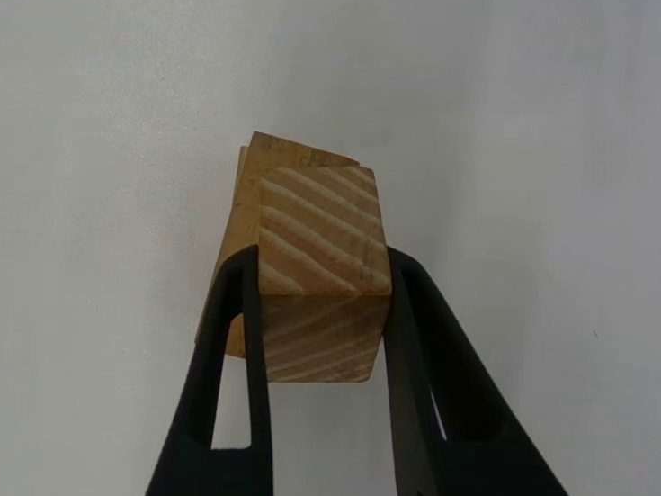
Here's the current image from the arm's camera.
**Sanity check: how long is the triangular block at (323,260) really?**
roughly 4.8 cm

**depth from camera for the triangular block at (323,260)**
roughly 11.4 cm

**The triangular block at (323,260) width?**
roughly 2.6 cm

